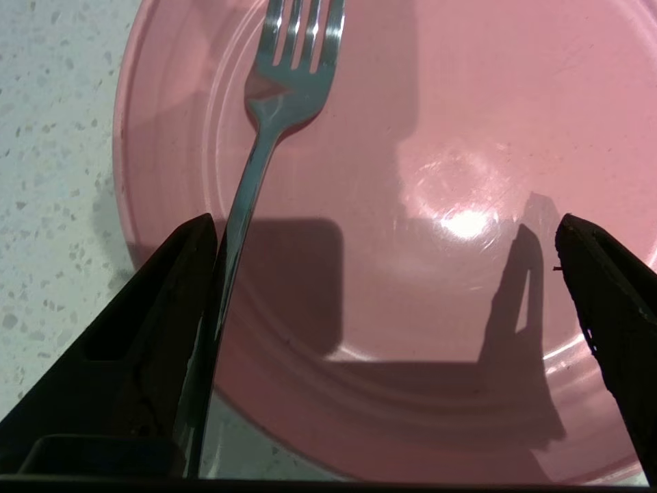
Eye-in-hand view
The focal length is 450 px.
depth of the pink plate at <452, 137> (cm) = 13.4
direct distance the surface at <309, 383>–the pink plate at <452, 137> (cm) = 8.5
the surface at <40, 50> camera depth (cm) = 14.8
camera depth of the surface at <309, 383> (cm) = 12.7
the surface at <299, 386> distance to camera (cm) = 12.6
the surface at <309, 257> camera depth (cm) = 13.5
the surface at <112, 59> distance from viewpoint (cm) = 14.6
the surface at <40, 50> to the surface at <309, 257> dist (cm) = 11.2
